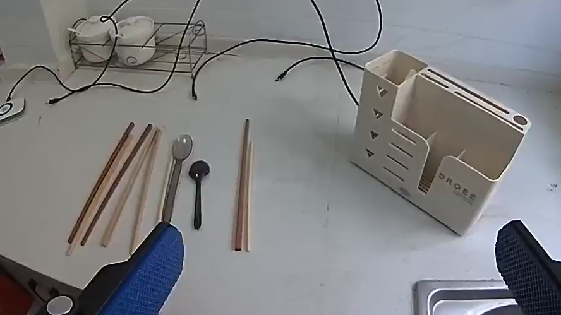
The cream utensil holder has a width of 21.1 cm.
Between the black spoon at (199,170) and the cream utensil holder at (430,136), the distance is 33.2 cm.
Looking through the camera, the cream utensil holder is about 49.6 cm away.
